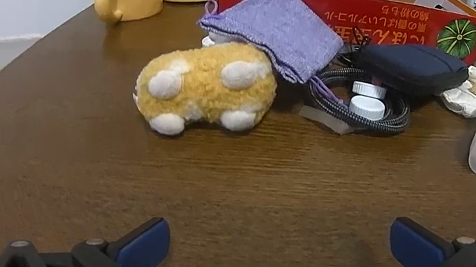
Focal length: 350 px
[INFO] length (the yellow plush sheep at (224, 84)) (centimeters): 9.9
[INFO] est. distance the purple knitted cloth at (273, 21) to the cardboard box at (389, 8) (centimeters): 14.2
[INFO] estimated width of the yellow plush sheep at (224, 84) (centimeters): 5.0
